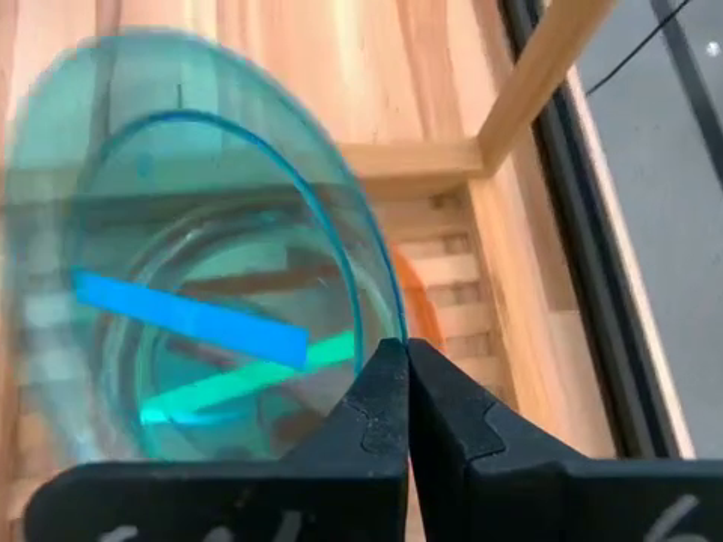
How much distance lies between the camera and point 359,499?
0.04 m

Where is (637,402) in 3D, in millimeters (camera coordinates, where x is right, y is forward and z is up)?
(135, 236, -64)

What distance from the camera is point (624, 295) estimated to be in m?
0.25

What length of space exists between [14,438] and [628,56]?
70.17 inches

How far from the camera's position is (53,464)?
0.21 metres

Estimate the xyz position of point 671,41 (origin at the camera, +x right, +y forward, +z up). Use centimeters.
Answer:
(98.4, 154.0, 73.0)

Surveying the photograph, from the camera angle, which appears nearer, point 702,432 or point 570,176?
point 570,176

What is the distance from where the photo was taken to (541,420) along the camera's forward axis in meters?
0.23

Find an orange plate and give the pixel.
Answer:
[411, 307]

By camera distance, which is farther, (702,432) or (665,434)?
(702,432)

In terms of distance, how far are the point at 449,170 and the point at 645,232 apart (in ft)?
4.24

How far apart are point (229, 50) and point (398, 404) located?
279mm

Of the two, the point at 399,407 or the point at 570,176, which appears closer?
the point at 399,407

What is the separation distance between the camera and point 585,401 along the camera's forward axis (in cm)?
24.5

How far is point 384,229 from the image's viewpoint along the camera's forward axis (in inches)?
10.11

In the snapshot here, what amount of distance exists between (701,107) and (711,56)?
0.21 m

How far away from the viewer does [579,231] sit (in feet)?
0.86

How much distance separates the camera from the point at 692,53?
153.3cm
